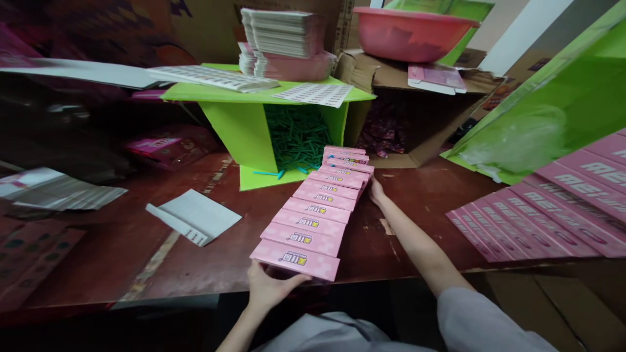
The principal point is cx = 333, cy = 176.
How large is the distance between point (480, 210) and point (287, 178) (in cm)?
61.7

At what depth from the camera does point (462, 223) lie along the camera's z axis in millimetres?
485

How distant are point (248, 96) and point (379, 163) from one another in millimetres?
566

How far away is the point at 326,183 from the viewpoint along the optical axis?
362 millimetres

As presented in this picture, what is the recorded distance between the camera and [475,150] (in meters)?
0.771

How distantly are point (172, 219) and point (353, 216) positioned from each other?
20.11 inches

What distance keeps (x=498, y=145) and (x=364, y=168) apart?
27.16 inches

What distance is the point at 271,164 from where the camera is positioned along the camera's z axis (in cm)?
56.1

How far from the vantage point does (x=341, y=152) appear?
468 mm

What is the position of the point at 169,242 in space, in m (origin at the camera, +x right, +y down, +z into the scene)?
(-0.424, 0.228, 0.401)

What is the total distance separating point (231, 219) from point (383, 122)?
838 millimetres

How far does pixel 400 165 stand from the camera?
0.709 metres

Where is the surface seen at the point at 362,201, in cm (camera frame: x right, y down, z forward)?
(9.7, 12.0, 52.8)

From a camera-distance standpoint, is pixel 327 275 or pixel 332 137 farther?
pixel 332 137

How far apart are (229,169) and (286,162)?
0.220 m

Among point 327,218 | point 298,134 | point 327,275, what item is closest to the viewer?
point 327,275

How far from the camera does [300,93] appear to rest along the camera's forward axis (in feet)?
1.245

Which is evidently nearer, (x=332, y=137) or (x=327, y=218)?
(x=327, y=218)

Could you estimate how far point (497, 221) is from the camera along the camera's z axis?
0.403 m

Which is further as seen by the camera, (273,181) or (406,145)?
(406,145)

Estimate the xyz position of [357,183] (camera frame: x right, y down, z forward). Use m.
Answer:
(0.056, 0.027, 0.365)

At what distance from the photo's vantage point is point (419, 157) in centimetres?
68.3

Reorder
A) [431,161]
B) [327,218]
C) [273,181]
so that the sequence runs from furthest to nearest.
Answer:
1. [431,161]
2. [273,181]
3. [327,218]
